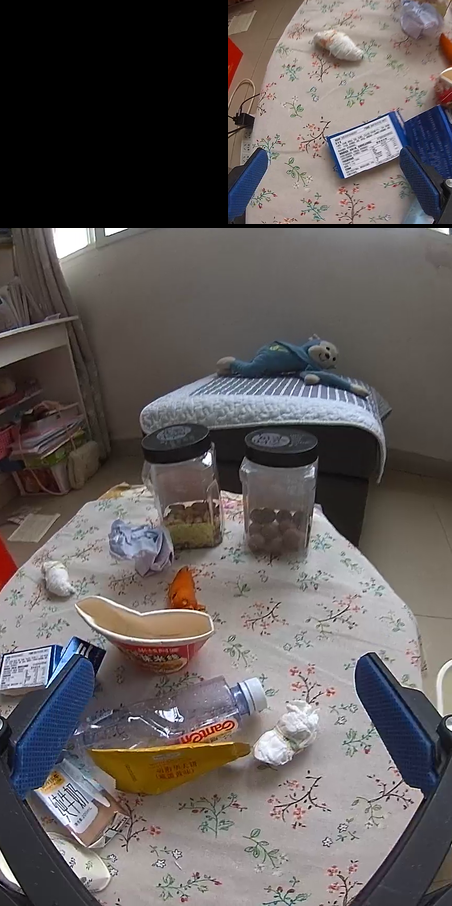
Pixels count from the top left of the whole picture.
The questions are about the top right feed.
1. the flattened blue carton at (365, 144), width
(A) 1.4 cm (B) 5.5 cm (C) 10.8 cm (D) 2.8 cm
B
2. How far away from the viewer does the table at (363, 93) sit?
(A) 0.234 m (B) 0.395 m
A
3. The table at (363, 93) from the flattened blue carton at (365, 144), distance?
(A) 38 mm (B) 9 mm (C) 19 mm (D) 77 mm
D
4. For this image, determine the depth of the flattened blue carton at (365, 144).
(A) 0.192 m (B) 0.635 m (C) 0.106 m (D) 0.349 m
A
